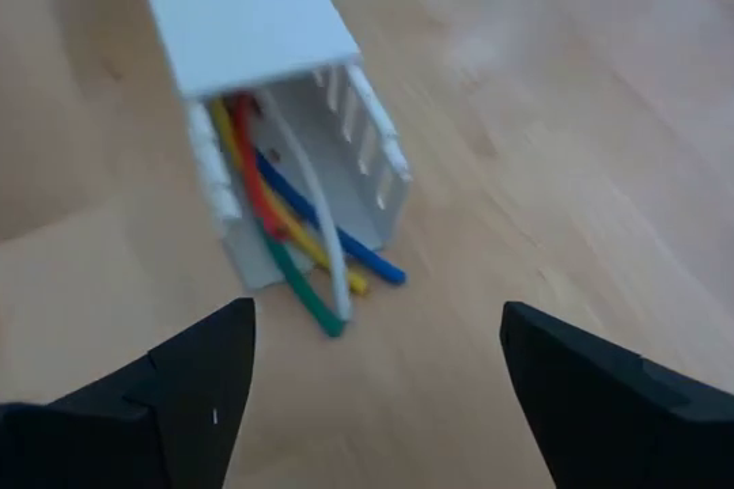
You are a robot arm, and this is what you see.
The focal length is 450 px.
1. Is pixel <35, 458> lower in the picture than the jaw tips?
Yes.
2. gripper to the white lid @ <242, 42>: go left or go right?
Left.
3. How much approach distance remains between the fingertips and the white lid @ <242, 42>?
4.4 cm.
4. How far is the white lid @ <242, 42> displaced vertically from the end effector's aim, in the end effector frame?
6.6 cm up.
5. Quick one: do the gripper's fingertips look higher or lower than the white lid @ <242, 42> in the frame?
Lower.
